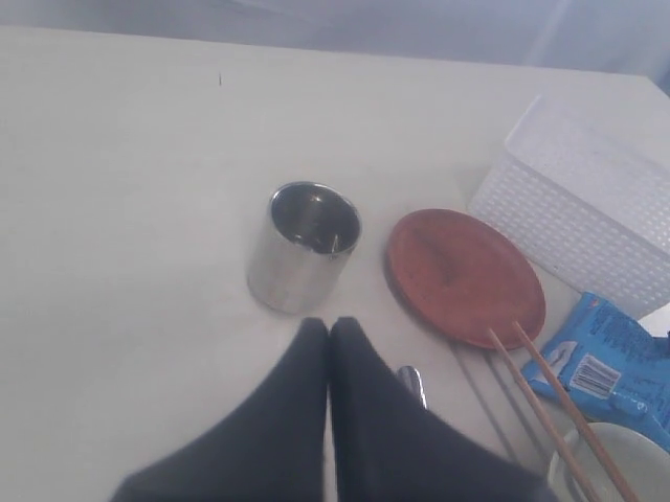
If paper is unrolled rightward across the image from beyond both, which of the blue snack packet @ <610, 365> or the cup vanishes under it second? the blue snack packet
To reach the brown plate @ <459, 274> from the image centre, should the gripper move away from or towards the image's left edge? away from
If this photo were flipped horizontally, which side would the brown plate @ <459, 274> be on, left or right? left
Measuring each object's horizontal distance from the right edge of the image, which is closer, the blue snack packet @ <610, 365> or the cup? the blue snack packet
